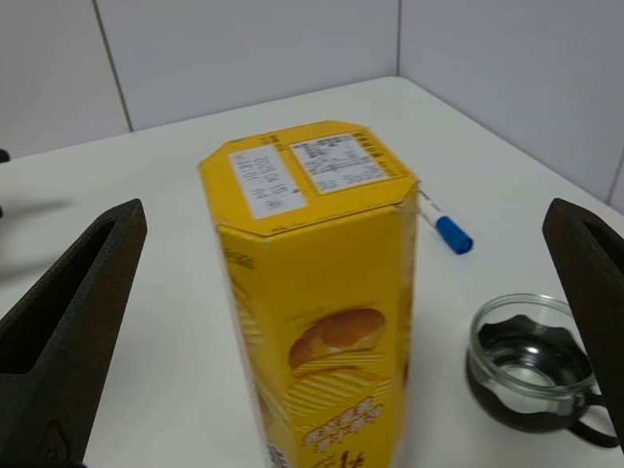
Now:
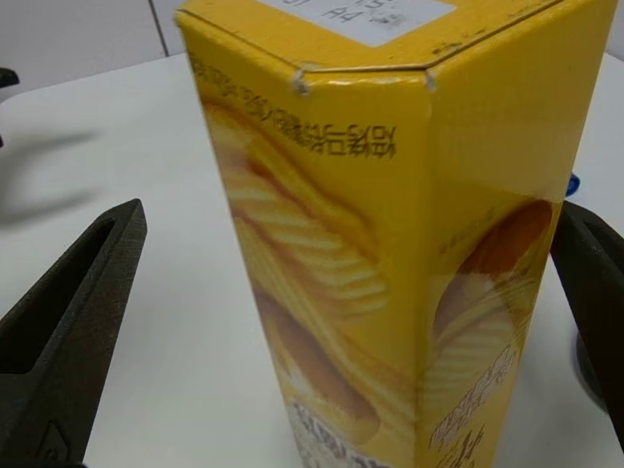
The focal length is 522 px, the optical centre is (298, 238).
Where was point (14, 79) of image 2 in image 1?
[5, 158]
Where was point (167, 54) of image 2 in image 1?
[132, 130]
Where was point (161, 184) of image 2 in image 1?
hidden
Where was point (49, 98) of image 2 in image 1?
[23, 168]
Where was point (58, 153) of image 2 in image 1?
[36, 219]
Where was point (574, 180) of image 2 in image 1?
[469, 240]
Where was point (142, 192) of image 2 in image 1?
hidden
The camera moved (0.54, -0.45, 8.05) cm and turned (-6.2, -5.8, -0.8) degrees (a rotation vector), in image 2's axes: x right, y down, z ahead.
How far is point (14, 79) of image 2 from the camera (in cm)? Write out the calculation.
Match in image 1: (5, 158)
Lens distortion: small
Without the rotation = (5, 158) rotated by (6.2, 5.8, 0.8) degrees = (67, 101)
Shift in x = 67 − 14 = 53 px
Pixels from centre = 67 − 298 = -231 px
Depth = (focal length × move right − pixels from centre × move ahead) / shift = (522 × 0.54 − (-231) × 8.05) / 53 = (281.88 − (-1859.55)) / 53 = 2141.43 / 53 = 40.4 cm
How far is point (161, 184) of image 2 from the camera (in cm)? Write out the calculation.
Match in image 1: hidden, so can't triangulate
Depth ≈ 42.8 cm
